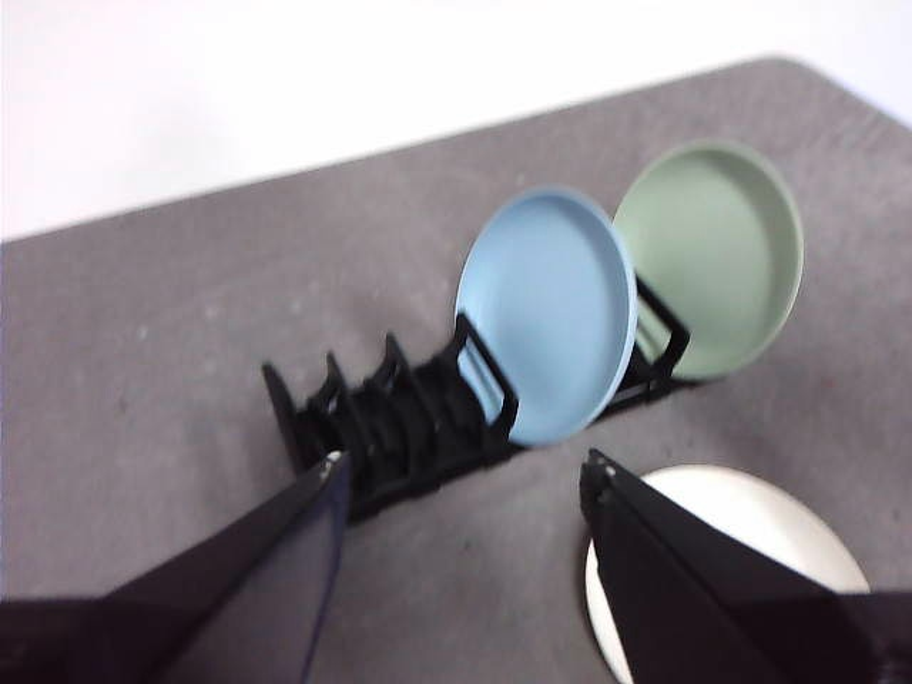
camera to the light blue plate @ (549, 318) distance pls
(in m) The camera is 0.541 m from the light blue plate @ (549, 318).
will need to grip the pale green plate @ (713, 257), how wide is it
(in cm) Something like 15.0 cm.
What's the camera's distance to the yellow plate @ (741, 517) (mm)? Roughly 515 mm.
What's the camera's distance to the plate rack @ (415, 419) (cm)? Depth: 55.2 cm.
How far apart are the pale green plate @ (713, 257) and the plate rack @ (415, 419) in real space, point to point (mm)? I get 297 mm.
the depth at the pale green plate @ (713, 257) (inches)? It's roughly 22.5 in from the lens.
